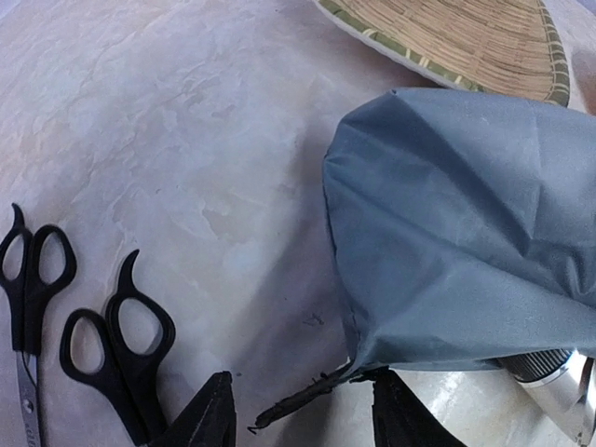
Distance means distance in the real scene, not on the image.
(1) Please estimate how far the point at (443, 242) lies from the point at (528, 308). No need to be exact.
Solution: Going straight from the point at (443, 242) to the point at (528, 308) covers 0.03 m.
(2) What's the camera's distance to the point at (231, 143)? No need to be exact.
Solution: Along the camera's viewing axis, the point at (231, 143) is 0.15 m out.
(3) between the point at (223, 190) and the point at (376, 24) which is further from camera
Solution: Given the point at (223, 190) and the point at (376, 24), the farther one from the lens is the point at (376, 24).
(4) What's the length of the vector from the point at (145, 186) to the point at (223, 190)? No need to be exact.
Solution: Measured point to point, the point at (145, 186) and the point at (223, 190) are 0.04 m apart.
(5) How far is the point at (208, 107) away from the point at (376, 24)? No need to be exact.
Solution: distance from the point at (208, 107) to the point at (376, 24) is roughly 0.11 m
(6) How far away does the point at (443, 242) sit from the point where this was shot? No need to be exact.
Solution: The camera sees the point at (443, 242) at a depth of 0.08 m.
